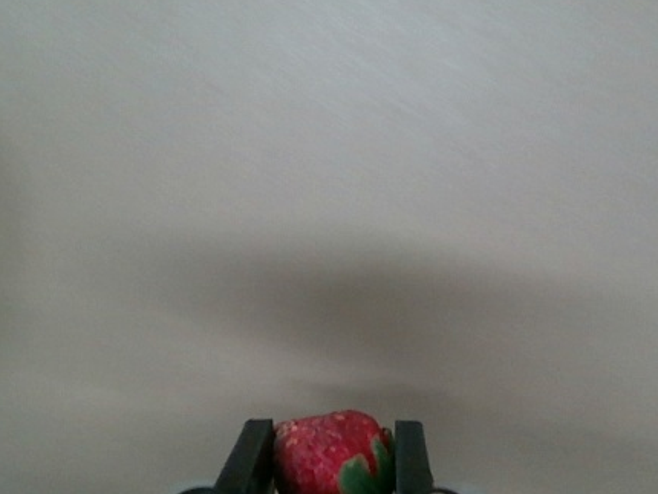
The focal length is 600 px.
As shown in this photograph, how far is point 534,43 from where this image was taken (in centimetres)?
21.0

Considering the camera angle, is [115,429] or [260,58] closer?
[260,58]

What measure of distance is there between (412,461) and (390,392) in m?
0.098

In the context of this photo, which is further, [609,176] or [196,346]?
[196,346]

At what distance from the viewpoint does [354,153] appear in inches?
8.78

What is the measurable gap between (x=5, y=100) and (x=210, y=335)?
0.120m

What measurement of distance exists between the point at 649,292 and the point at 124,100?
0.214m

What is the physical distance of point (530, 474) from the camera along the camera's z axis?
235 millimetres

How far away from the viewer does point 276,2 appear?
0.715 feet

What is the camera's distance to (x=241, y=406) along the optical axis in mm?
242

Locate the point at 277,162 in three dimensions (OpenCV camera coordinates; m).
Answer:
(-0.019, -0.032, 0.226)

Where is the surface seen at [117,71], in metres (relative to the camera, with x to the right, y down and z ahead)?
(-0.080, -0.067, 0.227)

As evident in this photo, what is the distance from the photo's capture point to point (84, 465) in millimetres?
253

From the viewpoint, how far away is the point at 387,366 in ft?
0.767

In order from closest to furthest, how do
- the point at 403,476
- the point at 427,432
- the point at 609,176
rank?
1. the point at 403,476
2. the point at 609,176
3. the point at 427,432

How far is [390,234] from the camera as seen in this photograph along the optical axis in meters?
0.226

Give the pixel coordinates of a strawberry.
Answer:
(329,479)

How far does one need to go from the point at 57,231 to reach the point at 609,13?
225mm
